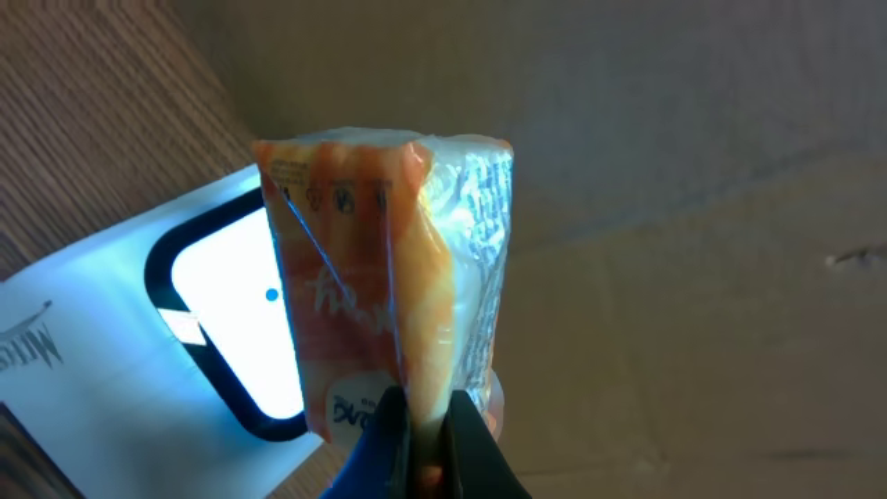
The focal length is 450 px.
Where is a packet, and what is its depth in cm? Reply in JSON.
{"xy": [377, 265], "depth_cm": 8.0}
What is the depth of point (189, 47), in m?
0.23
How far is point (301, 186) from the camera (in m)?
0.08
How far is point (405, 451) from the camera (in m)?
0.07
